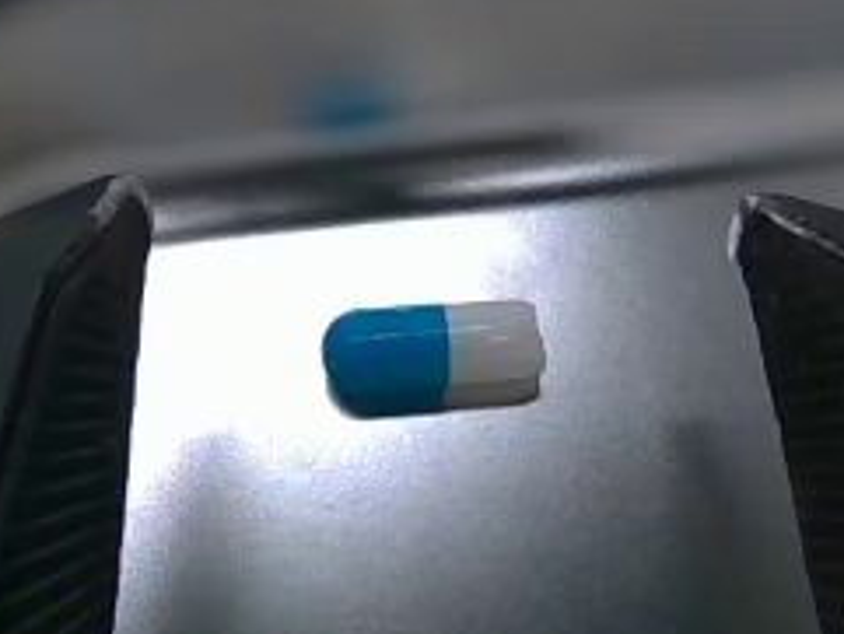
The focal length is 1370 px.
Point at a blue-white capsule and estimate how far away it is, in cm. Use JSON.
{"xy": [439, 359], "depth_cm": 12.6}
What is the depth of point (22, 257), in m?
0.093
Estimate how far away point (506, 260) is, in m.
0.133
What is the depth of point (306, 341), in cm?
13.0
